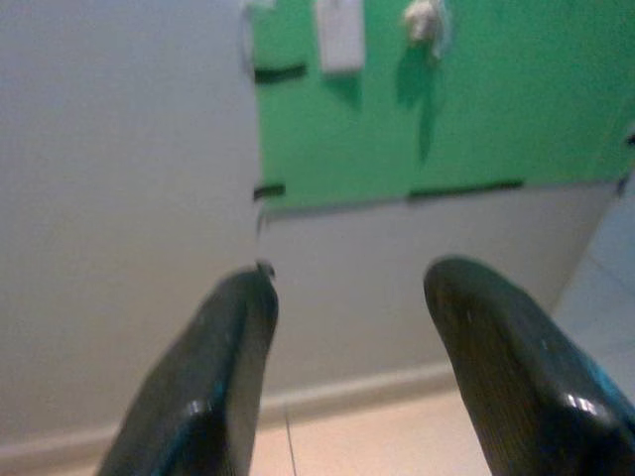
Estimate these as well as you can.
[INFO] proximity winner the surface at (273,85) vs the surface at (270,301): The surface at (270,301).
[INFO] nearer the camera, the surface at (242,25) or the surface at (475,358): The surface at (475,358).
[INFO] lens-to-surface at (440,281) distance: 3.6 inches.
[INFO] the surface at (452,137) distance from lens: 19.7 inches.
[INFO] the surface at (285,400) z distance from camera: 31.7 inches.
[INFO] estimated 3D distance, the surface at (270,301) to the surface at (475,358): 1.7 inches.
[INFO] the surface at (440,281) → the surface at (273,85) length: 14.9 inches.
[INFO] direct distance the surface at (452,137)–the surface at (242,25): 10.9 inches.
